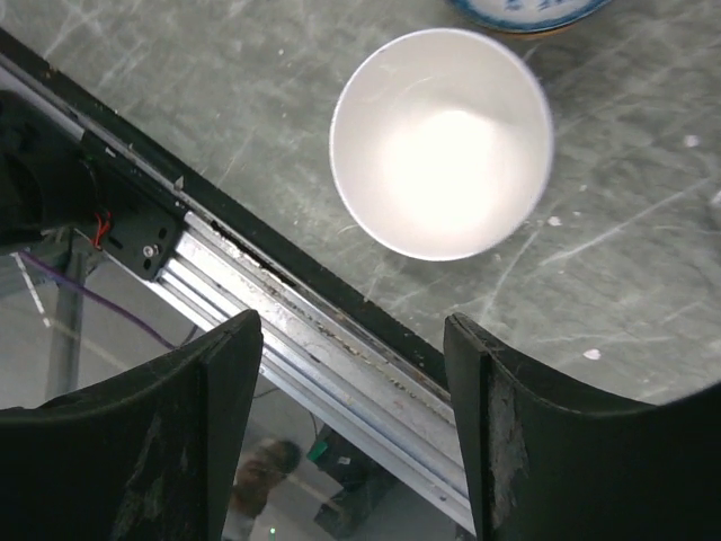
Q1. How far forward must the end effector still travel before its fingertips come level with the plain white bowl near (442, 141)?
A1. 151mm.

Q2. Please report the left/right offset of the plain white bowl near (442, 141) from the gripper.
A2. Right by 48mm.

